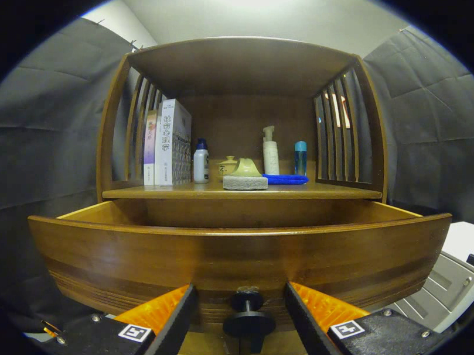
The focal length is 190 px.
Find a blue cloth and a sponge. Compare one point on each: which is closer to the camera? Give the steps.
Blue cloth: at (275, 179), depth ≈ 46.3 cm
Sponge: at (233, 182), depth ≈ 29.8 cm
Comparison: 29.8 < 46.3
Closer: sponge
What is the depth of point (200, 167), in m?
0.495
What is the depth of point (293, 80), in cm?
44.4
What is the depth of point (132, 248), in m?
0.141
